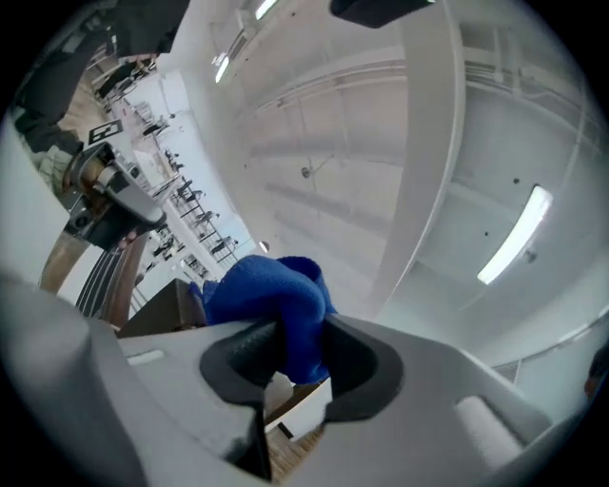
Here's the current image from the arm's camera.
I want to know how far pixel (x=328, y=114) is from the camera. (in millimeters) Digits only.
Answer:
2004
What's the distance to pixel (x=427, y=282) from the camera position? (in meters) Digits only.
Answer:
2.316
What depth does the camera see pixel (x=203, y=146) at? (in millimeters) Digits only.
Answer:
5187
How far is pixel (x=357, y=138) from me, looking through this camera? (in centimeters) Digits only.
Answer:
196.8
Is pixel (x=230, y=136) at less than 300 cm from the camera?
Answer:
nope
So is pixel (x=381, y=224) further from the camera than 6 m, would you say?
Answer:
nope
